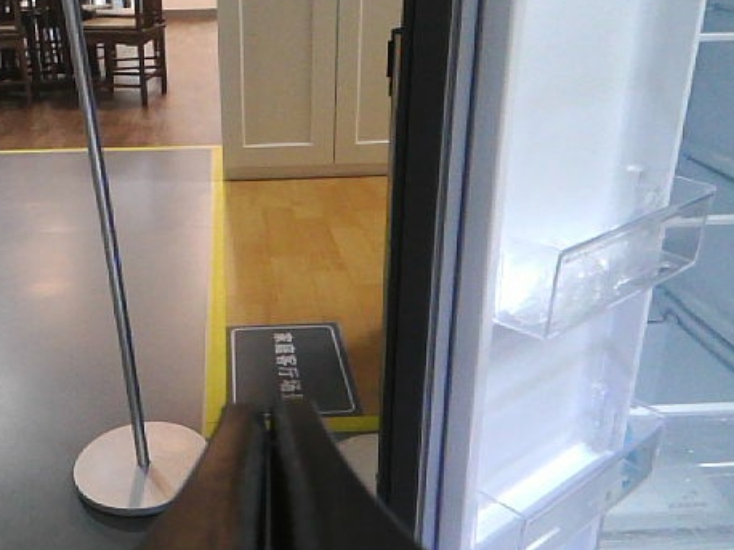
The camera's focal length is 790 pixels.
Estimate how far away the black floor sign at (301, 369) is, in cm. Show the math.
True span ≈ 28.9 cm
Edge pixels: (229, 373), (348, 368)
Span in the image = √((348 - 229)² + (373 - 368)²) = 119 px
Distance = focal length × true span / span in the image = 790 × 28.9 / 119 = 191.9 cm
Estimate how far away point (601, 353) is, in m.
0.905
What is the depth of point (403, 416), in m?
0.764
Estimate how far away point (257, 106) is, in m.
3.336
